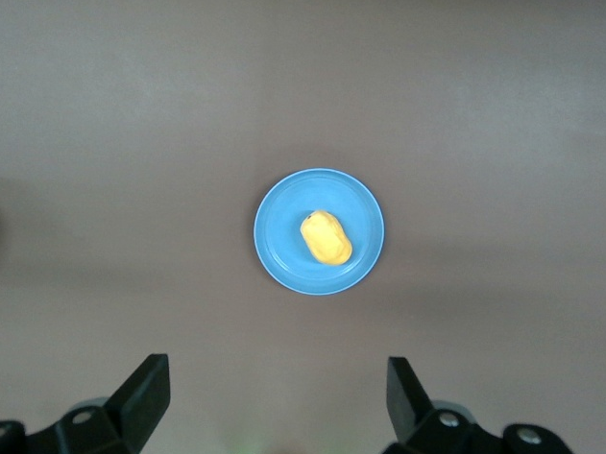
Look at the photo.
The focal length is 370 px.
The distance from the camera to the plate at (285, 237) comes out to 585 mm.
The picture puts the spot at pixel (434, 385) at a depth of 636 mm.
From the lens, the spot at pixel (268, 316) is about 613 mm away.
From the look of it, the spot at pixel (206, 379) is 634 mm from the camera.
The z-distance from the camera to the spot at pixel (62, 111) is 544 mm.
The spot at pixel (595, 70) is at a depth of 539 mm.
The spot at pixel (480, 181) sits 570 mm from the camera.
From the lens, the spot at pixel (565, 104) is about 549 mm away.
